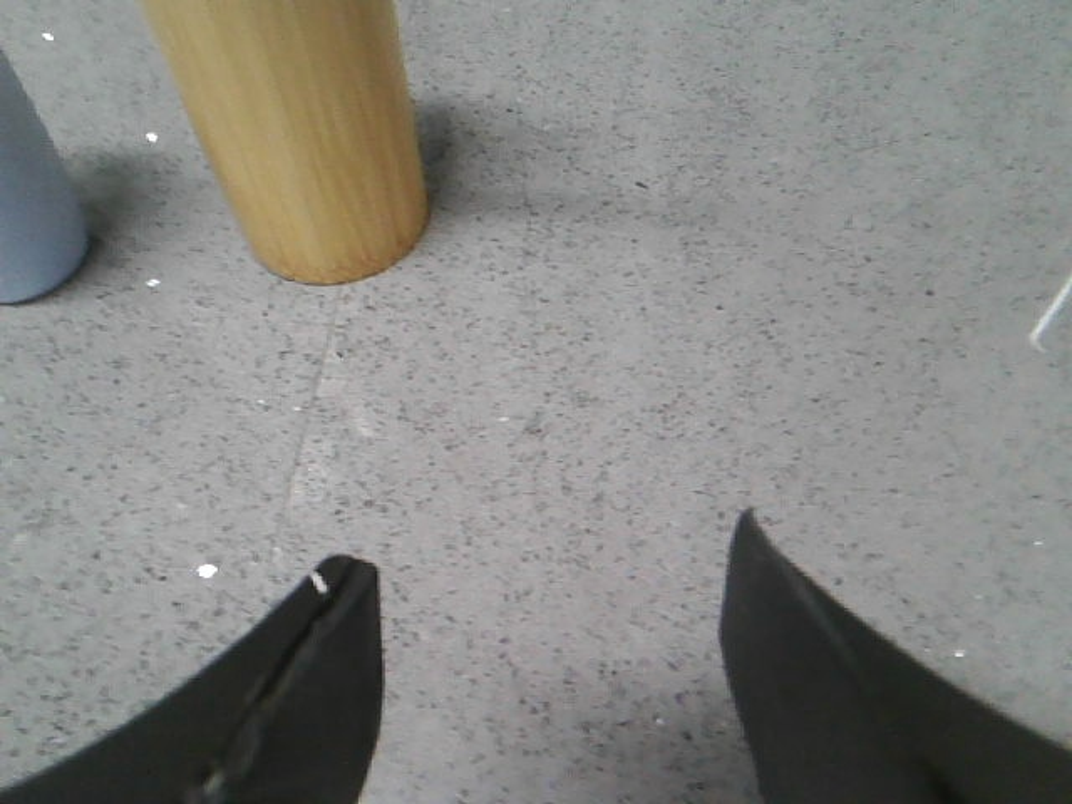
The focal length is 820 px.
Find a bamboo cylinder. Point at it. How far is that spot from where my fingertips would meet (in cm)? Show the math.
Where the fingertips would meet: pixel (551, 609), depth: about 11.7 cm
Bamboo cylinder: pixel (295, 96), depth: about 26.6 cm
Ahead = object depth - fingertip depth = 26.6 - 11.7 = 14.9 cm
Right of the fingertips: about -7.8 cm
Down from the fingertips: about -12.4 cm
Total distance = sqrt(ahead^2 + right^2 + down^2) = sqrt(14.9^2 + (-7.8)^2 + (-12.4)^2) = 20.9 cm
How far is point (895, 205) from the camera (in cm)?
35.8
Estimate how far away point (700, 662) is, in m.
0.26
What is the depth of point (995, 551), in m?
0.27
